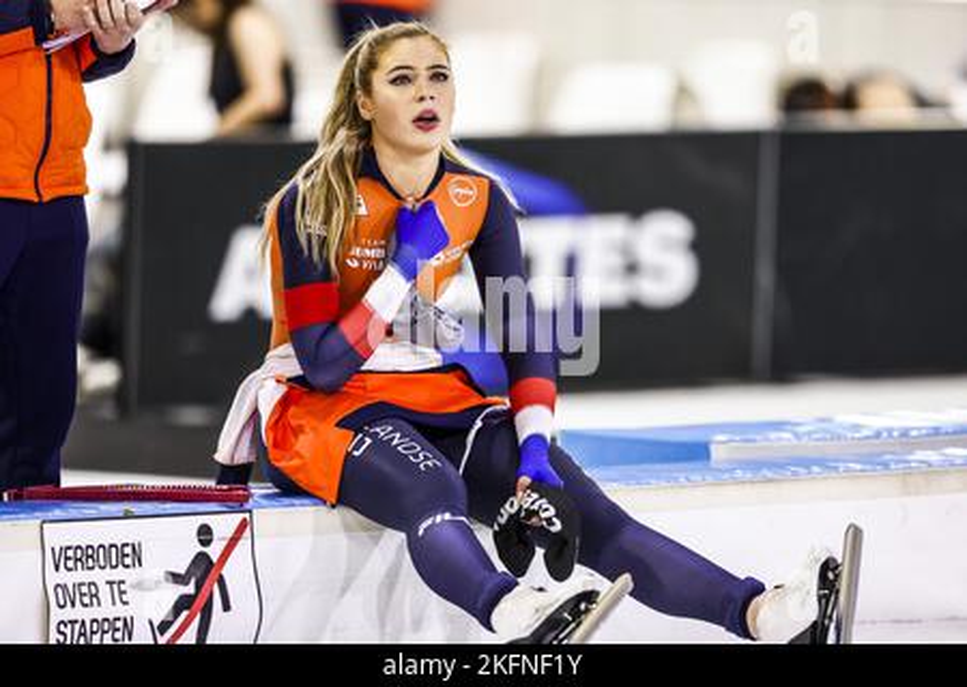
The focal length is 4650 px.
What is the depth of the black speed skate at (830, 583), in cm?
865.6
